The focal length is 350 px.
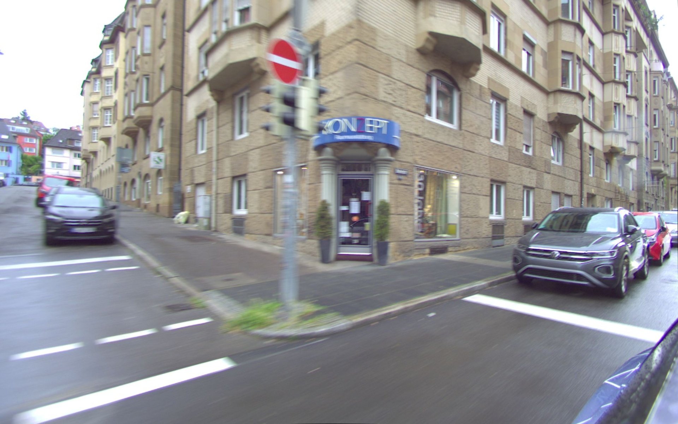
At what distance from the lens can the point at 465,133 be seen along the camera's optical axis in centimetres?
1151

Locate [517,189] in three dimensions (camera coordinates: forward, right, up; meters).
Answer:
(14.02, 7.33, 0.70)

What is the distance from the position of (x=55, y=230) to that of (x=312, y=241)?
708 cm

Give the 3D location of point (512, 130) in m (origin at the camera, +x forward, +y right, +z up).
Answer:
(13.80, 7.00, 2.94)

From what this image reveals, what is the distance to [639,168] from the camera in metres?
30.5

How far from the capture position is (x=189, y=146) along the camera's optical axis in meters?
17.4

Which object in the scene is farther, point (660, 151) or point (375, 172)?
point (660, 151)

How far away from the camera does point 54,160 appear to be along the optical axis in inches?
3058

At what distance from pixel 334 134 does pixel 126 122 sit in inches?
968

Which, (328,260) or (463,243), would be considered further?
(463,243)

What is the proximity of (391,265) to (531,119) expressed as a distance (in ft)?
37.3

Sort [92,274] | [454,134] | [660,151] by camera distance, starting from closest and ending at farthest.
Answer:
[92,274], [454,134], [660,151]

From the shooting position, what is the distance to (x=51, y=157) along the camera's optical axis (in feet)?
254

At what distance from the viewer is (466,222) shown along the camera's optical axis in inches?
454

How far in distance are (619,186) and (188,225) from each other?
94.5 ft

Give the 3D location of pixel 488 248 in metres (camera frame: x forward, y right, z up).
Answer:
(11.92, 5.24, -1.33)

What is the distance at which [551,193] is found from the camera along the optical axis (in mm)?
16519

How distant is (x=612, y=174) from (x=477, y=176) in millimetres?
19730

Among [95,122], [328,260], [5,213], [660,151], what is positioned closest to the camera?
[328,260]

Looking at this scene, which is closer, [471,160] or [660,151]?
[471,160]

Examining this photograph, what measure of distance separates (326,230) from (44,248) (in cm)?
786

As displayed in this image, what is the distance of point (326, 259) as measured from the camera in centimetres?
852

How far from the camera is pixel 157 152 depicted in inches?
805
